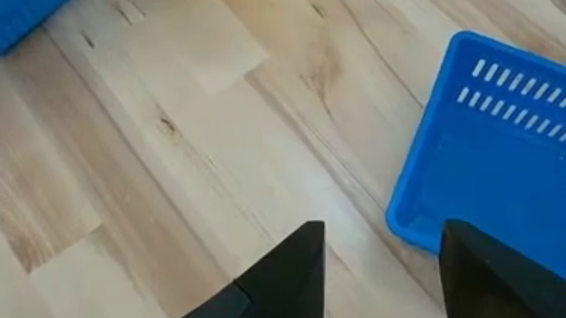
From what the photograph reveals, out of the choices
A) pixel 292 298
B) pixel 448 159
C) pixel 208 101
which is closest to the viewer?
pixel 292 298

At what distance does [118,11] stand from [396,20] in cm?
17.7

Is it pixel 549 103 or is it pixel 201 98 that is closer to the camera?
pixel 549 103

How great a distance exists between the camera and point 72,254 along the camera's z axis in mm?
272

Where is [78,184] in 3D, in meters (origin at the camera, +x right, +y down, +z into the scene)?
(-0.111, 0.014, 0.286)

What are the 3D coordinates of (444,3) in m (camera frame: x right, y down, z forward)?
(0.106, -0.102, 0.319)

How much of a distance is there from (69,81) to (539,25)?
0.295 m

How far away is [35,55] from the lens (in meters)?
0.318

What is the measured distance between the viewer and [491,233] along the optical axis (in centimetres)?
26.2

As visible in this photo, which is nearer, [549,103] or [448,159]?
[549,103]

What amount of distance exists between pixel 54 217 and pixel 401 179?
0.185m

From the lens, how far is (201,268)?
0.871 feet

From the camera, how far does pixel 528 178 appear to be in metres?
0.271

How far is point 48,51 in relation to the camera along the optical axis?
319 millimetres

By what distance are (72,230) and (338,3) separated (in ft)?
0.678

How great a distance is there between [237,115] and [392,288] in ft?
0.428

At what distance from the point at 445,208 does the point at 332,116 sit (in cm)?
8.3

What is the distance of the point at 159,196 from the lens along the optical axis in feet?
0.922

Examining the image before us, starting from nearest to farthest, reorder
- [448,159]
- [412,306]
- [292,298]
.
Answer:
[292,298], [412,306], [448,159]

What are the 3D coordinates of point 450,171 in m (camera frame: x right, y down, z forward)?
(0.095, 0.007, 0.275)

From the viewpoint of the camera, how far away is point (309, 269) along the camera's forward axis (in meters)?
0.082

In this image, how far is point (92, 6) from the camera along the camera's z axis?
330mm

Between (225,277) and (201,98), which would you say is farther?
(201,98)
